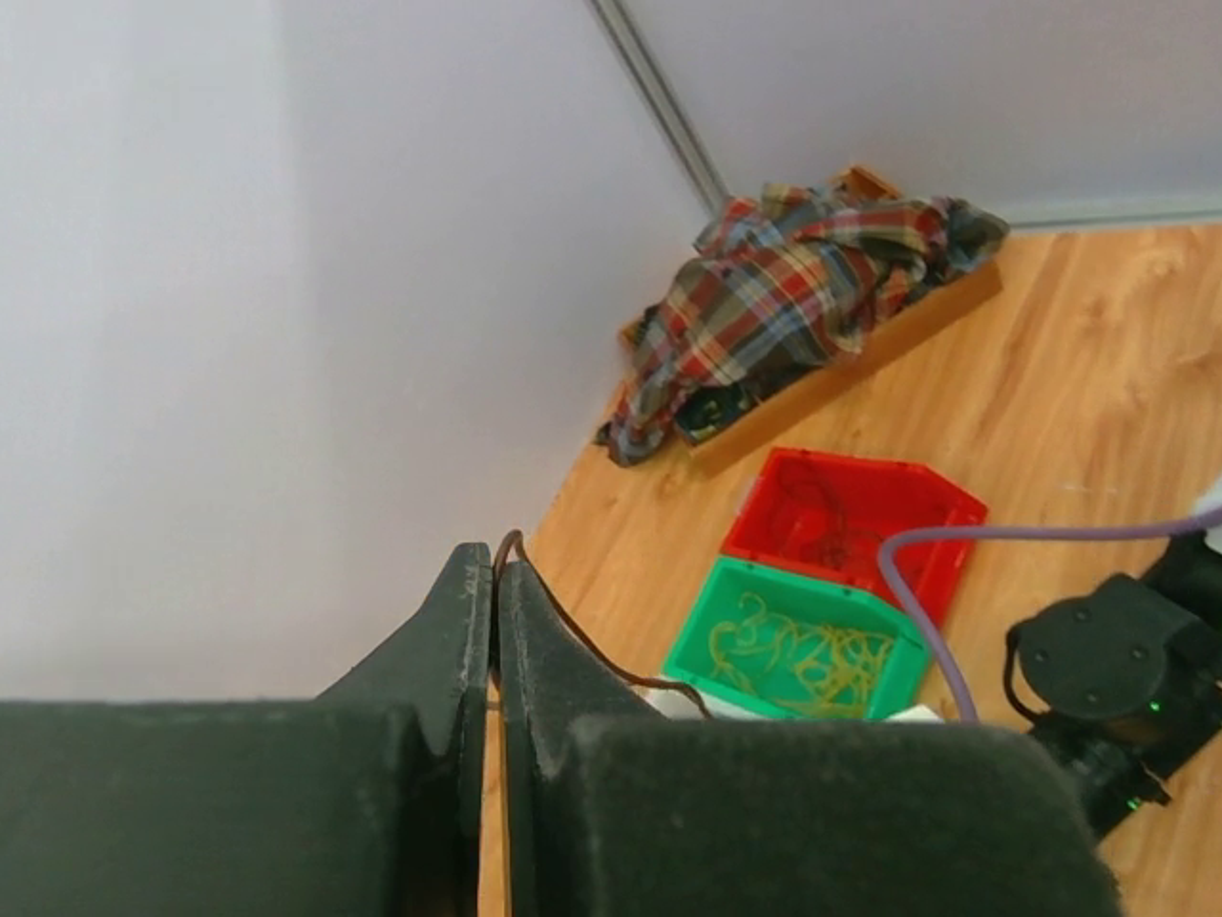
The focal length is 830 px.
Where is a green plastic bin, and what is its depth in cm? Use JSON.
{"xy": [785, 631], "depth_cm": 74.0}
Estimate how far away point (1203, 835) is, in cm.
50.8
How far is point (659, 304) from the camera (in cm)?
100.8
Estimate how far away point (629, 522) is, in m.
0.936
